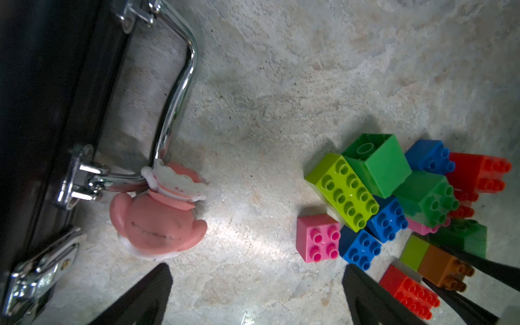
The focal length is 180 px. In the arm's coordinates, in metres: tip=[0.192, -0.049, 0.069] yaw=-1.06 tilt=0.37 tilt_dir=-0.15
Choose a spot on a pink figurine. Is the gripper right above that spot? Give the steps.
Pink figurine: pixel (158, 222)
Going straight down, the gripper lands at: (239, 216)
Offset right in the image: about -0.052 m
Offset up in the image: about 0.018 m (measured in the arm's xy plane; from this camera angle, the point appears below the landing spot)
Image right, in the arm's axes = (cos(yaw), sin(yaw)) = (cos(-1.06), sin(-1.06)) = (0.489, -0.872)
Image up, in the arm's axes = (-sin(yaw), cos(yaw)) = (0.872, 0.489)
Move = offset right * image right + offset up * image up = -0.052 * (0.489, -0.872) + 0.018 * (0.872, 0.489) = (-0.010, 0.054) m
New position = tip + move = (0.192, -0.049) + (-0.010, 0.054) = (0.182, 0.005) m
Distance to move = sqrt((-0.010)^2 + 0.054^2) = 0.055 m
Lined up (within 0.02 m)? 0.055 >= 0.02, so no
